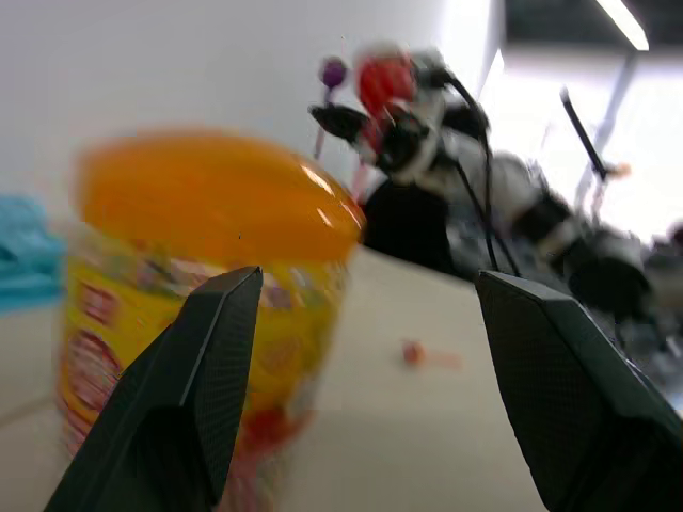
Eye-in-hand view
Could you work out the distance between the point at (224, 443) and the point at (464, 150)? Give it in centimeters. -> 39.9 centimeters
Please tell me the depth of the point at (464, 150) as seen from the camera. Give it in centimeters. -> 41.8 centimeters
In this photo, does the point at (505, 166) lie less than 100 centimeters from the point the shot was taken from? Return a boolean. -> true
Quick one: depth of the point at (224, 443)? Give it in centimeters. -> 7.2 centimeters
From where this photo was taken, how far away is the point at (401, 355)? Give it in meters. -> 0.475 meters
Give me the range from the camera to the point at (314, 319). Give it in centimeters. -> 17.8 centimeters
